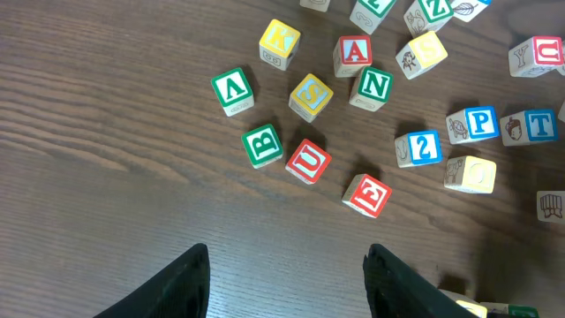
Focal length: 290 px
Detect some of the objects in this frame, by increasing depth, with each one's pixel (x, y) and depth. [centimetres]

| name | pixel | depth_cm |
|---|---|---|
| wooden alphabet block | [365, 194] | 25.5 |
| wooden alphabet block | [262, 145] | 25.5 |
| wooden alphabet block | [309, 162] | 25.6 |
| wooden alphabet block | [232, 89] | 26.0 |
| wooden alphabet block | [468, 174] | 26.2 |
| wooden alphabet block | [312, 95] | 26.3 |
| wooden alphabet block | [419, 148] | 26.3 |
| wooden alphabet block | [371, 90] | 26.6 |
| wooden alphabet block | [279, 43] | 26.7 |
| wooden alphabet block | [478, 124] | 26.8 |
| wooden alphabet block | [350, 54] | 27.0 |
| wooden alphabet block | [527, 127] | 27.1 |
| wooden alphabet block | [424, 52] | 27.4 |
| wooden alphabet block | [538, 56] | 28.0 |

